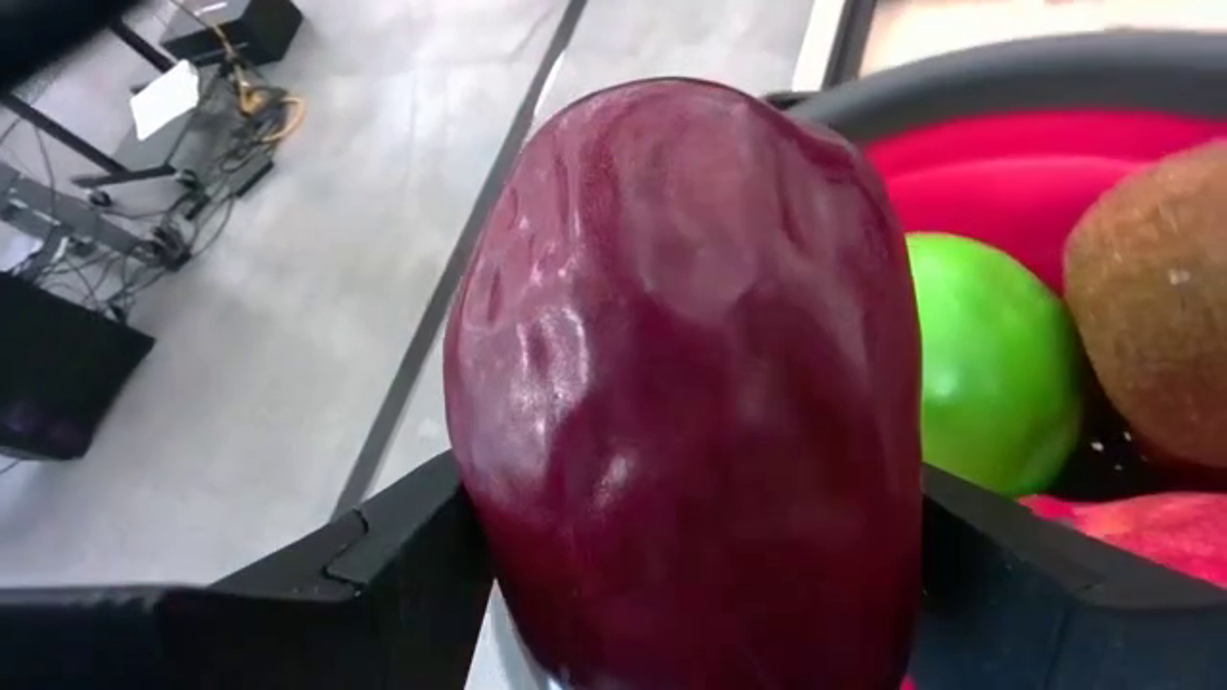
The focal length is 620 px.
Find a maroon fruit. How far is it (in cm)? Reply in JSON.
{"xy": [700, 384], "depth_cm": 6.6}
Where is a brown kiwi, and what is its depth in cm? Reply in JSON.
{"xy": [1151, 305], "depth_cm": 11.9}
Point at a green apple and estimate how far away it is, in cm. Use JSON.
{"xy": [994, 361], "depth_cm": 13.0}
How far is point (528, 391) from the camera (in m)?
0.071
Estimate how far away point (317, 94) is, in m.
2.446
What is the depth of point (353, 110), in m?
2.299
